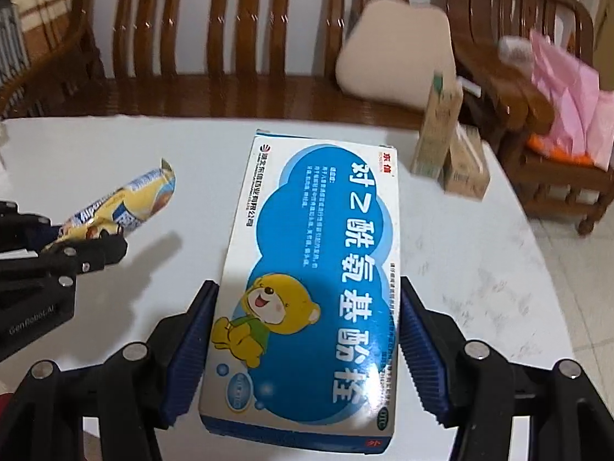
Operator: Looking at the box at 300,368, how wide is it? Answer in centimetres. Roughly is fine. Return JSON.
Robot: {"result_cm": 6}
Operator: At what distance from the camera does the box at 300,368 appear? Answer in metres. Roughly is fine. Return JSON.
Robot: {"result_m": 0.09}
